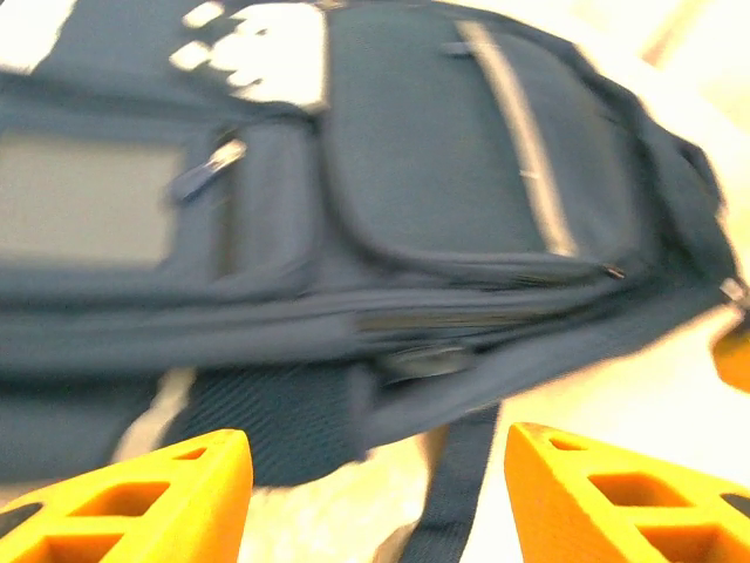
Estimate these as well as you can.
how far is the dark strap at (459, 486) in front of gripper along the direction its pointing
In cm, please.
roughly 9.0 cm
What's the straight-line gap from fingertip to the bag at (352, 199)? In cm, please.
roughly 14.9 cm
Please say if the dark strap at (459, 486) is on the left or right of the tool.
right
